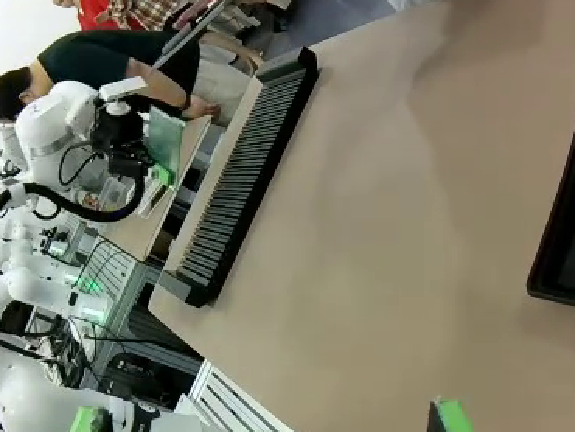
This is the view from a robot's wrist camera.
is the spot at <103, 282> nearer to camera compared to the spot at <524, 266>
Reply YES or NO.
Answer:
NO
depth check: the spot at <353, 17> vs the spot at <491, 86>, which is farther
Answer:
The spot at <353, 17>
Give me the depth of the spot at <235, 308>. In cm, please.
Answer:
82.9 cm
